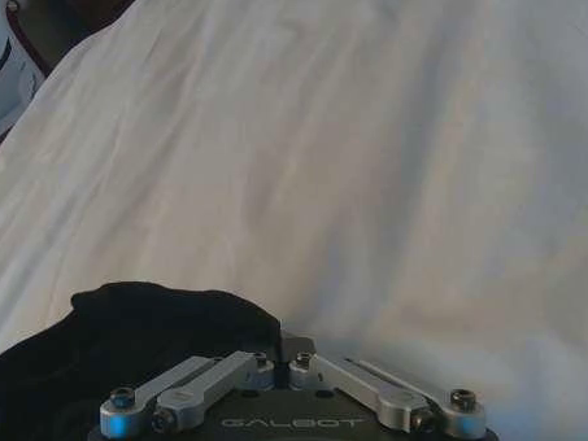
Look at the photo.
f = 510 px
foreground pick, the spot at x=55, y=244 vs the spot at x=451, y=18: The spot at x=451, y=18
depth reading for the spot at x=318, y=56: 39.6 centimetres
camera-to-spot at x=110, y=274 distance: 36.5 centimetres
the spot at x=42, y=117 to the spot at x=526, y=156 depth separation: 77.4 centimetres
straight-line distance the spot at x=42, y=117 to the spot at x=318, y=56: 82.0 centimetres
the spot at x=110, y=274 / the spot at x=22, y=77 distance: 287.9 centimetres
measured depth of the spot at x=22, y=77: 273.9 centimetres
